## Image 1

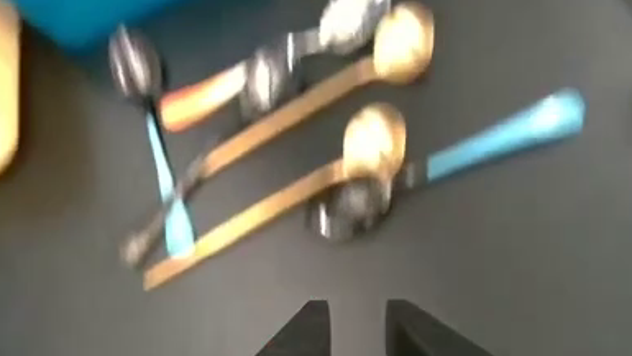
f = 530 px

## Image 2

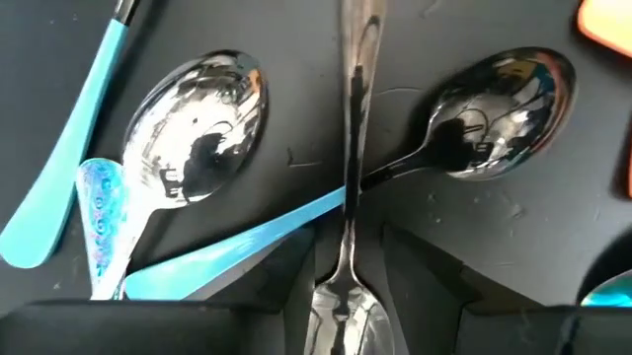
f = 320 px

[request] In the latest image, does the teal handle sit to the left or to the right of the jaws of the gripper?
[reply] left
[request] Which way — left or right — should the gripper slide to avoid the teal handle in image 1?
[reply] left
